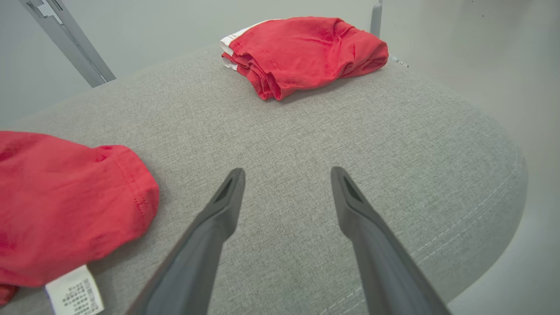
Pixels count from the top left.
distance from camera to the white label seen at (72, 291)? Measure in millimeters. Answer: 132 millimeters.
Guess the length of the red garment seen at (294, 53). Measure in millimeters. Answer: 167 millimeters.
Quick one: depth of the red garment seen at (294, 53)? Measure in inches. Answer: 9.3 inches.
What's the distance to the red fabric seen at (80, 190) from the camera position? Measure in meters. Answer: 0.148 meters.
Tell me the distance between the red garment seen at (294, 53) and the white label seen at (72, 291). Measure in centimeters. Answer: 27.4 centimeters.
